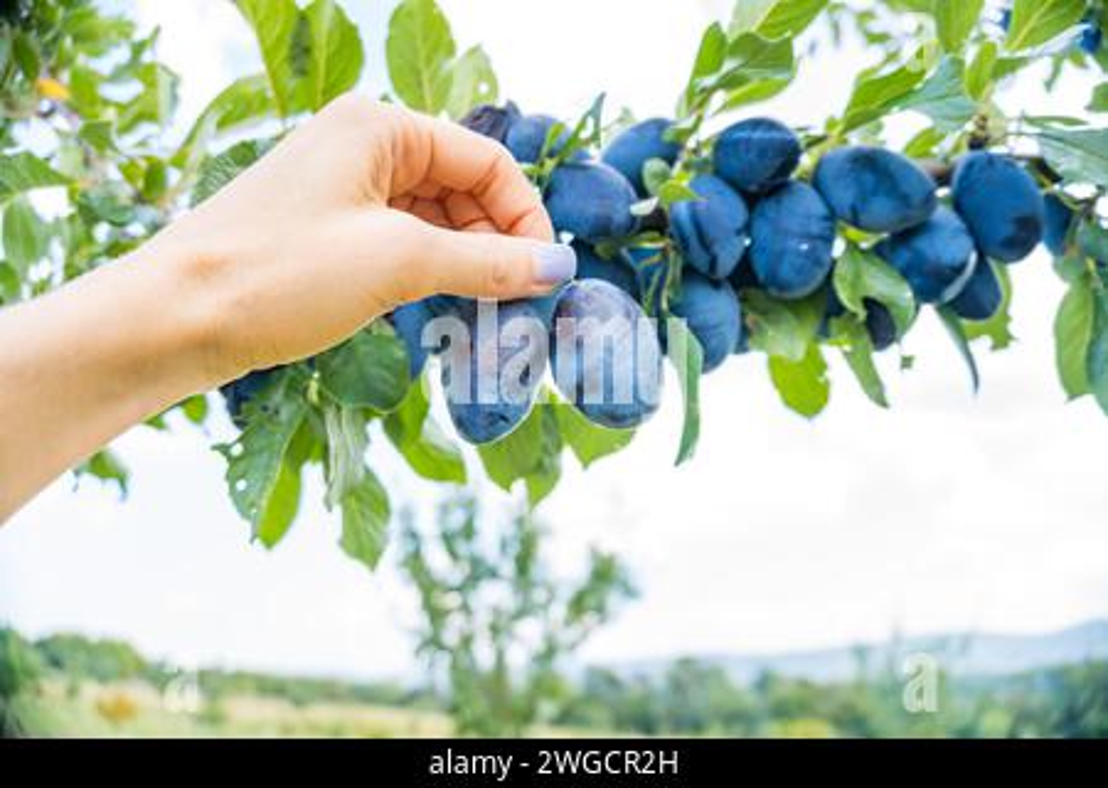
The z-distance from the camera to the blue plum seen at (606, 355) is 0.515 m.
The cluster of plums seen at (725, 252) sits 0.557 m from the camera.
Along the camera's viewing axis, point (520, 365) is 0.523 m out.
The camera is separated from point (427, 62) by 0.600 m.
The straight-line distance between the cluster of plums seen at (725, 252) and the blue plum seen at (606, 355) is 0.067 m.
The z-distance from the camera to point (11, 102) is 0.754 m.
Measured from the camera, point (323, 67) is 0.594 m away.
Measured point to point, point (11, 102) and point (427, 62) are 0.246 m apart.
